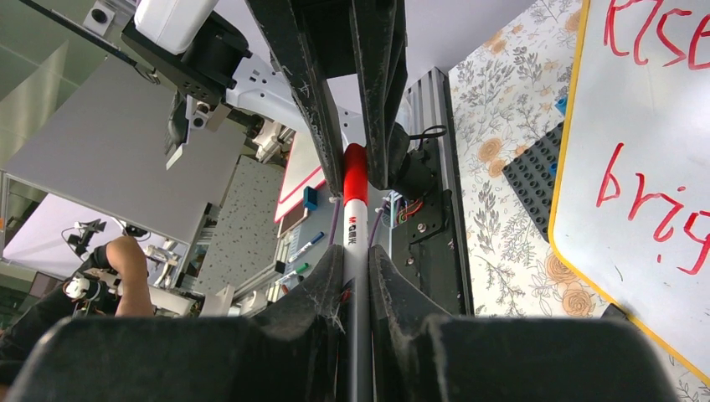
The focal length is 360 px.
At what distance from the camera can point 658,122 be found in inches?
8.87

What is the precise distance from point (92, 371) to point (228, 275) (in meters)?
2.335

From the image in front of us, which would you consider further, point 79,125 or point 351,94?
point 79,125

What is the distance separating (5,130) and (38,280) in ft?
4.653

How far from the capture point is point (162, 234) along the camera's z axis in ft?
7.143

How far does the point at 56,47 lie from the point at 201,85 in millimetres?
3345

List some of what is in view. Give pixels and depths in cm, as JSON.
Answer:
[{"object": "cap", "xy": [355, 175], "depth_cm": 16.7}]

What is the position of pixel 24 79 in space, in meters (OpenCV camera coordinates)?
(-2.644, -0.991, 2.841)

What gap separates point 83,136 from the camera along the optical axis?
2.105m

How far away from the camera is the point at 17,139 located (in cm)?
300.4

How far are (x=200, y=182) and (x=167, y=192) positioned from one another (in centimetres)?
21.8

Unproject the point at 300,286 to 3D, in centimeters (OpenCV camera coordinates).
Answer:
(-1.5, 2.2, 9.6)

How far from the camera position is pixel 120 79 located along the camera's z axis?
7.713ft

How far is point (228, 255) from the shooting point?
226.4 cm

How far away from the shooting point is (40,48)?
108.31 inches

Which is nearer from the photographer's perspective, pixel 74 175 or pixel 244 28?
pixel 244 28

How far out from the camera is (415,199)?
0.600 m

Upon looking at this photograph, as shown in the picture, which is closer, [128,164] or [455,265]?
[455,265]
